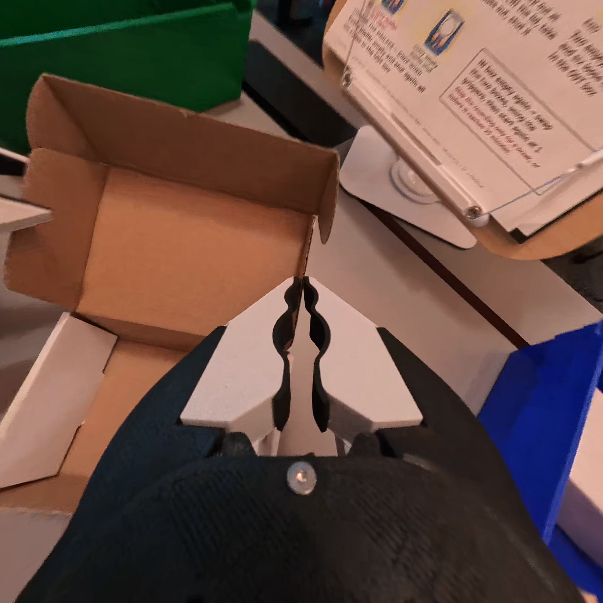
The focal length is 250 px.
the white box at 587,489 z-depth (centimeters): 21
the point at 44,68 z-depth (centimeters): 20
the point at 209,435 z-depth (centimeters): 6
